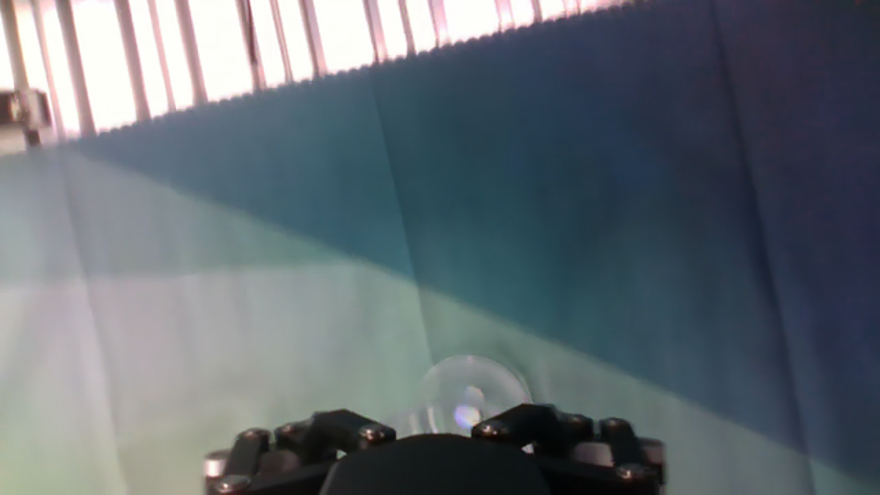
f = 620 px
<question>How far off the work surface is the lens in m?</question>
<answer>0.368</answer>
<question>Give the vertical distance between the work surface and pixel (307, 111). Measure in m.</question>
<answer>0.000</answer>
